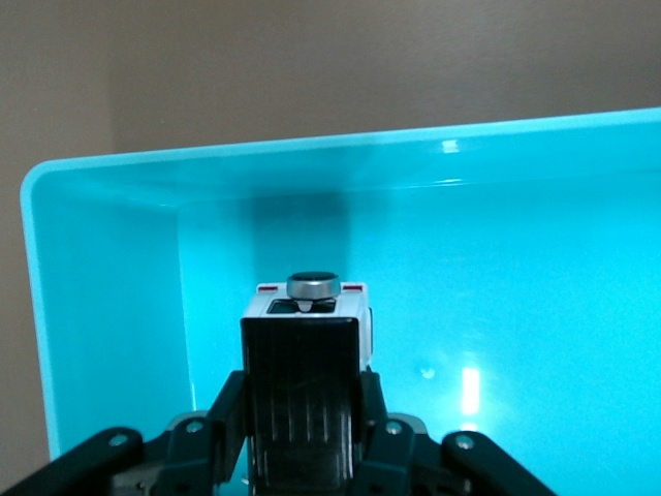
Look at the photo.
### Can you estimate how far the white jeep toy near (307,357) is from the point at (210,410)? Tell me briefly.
Close to 3.5 centimetres.

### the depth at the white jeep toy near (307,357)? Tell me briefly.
It's roughly 13.6 centimetres from the lens.

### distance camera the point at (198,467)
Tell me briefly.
9.7 centimetres from the camera.

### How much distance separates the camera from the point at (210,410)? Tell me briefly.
The camera is 12.7 centimetres from the point at (210,410).

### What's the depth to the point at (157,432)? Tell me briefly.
19.0 centimetres.

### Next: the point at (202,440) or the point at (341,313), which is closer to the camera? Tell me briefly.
The point at (202,440) is closer.

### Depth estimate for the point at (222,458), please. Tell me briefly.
Depth: 12.1 centimetres.

